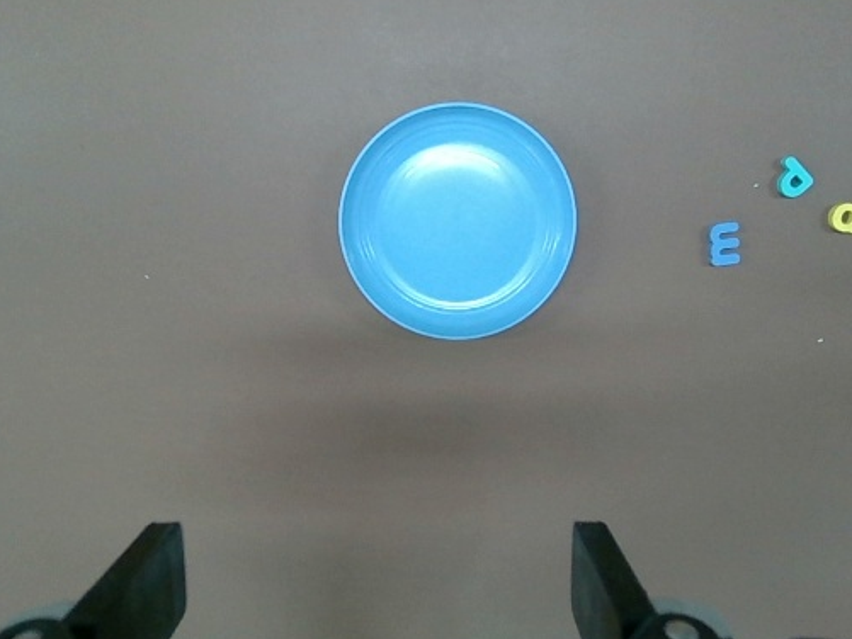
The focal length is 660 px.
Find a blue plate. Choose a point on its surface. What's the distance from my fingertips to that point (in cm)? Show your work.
Where the fingertips would meet: at (380, 536), depth ≈ 16.4 cm
Blue plate: at (456, 220), depth ≈ 56.6 cm
Ahead = object depth - fingertip depth = 56.6 - 16.4 = 40.2 cm
Right of the fingertips ≈ 4.0 cm
Down from the fingertips ≈ -12.0 cm
Total distance = √(ahead² + right² + down²) = √(40.2² + 4.0² + (-12.0)²) = 42.1 cm
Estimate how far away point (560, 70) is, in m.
0.549
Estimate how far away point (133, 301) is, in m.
0.598
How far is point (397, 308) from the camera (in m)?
0.568
